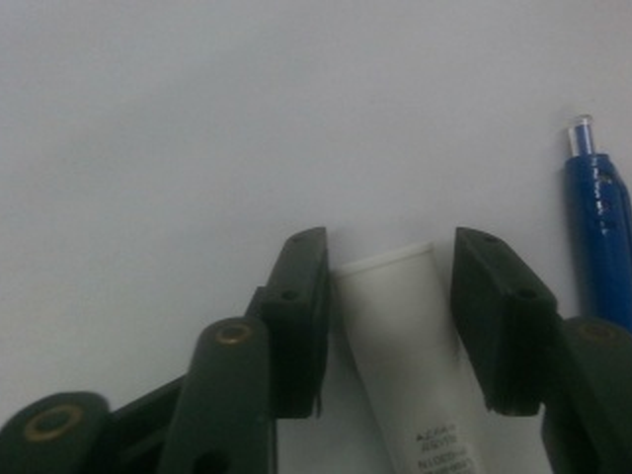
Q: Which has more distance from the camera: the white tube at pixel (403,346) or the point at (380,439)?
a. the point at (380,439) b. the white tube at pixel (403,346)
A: a
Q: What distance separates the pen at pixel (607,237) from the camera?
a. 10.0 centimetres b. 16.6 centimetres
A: a
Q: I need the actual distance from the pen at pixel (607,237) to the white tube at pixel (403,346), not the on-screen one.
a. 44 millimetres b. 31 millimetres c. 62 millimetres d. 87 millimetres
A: c
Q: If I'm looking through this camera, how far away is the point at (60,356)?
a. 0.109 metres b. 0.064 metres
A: a
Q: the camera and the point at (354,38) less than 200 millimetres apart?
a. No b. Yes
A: b
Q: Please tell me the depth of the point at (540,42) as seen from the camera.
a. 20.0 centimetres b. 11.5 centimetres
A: b
